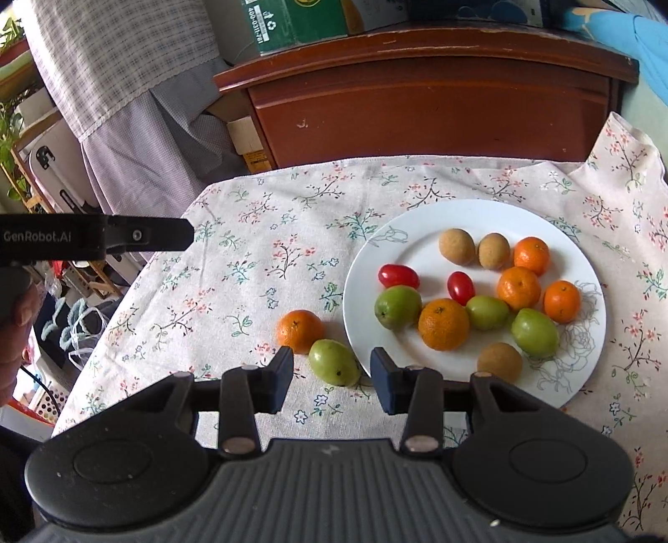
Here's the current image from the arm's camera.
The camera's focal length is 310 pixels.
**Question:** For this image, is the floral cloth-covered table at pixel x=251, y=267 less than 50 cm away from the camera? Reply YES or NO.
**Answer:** YES

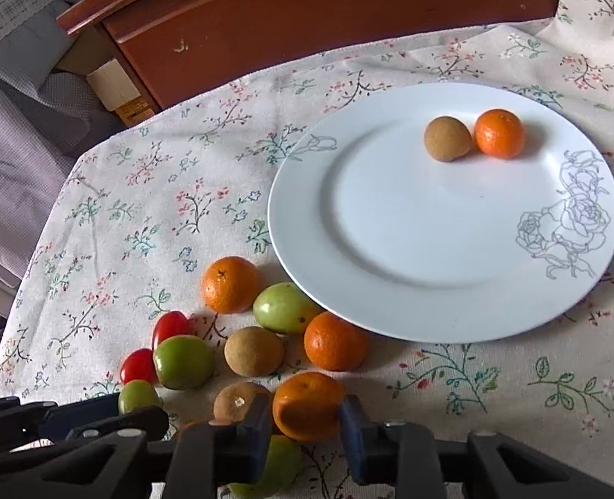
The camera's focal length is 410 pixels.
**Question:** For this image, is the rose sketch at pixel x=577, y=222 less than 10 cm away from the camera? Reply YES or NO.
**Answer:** NO

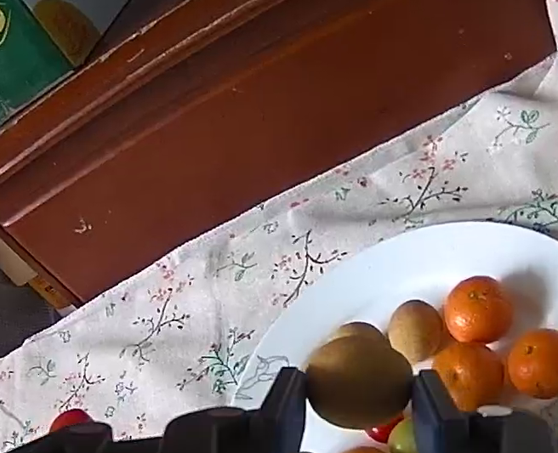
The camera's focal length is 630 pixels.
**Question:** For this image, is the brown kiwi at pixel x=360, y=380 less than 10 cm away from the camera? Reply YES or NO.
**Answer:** NO

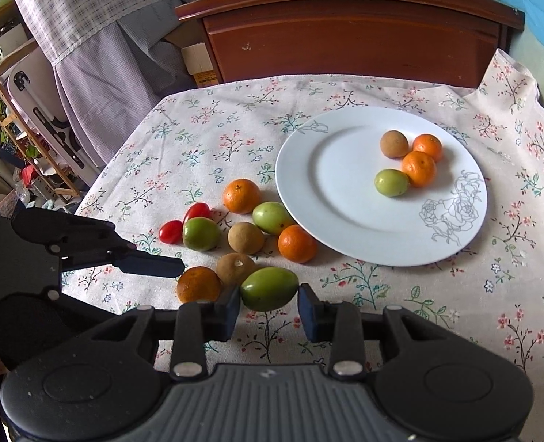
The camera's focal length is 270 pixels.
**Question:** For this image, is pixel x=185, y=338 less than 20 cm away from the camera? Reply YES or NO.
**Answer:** YES

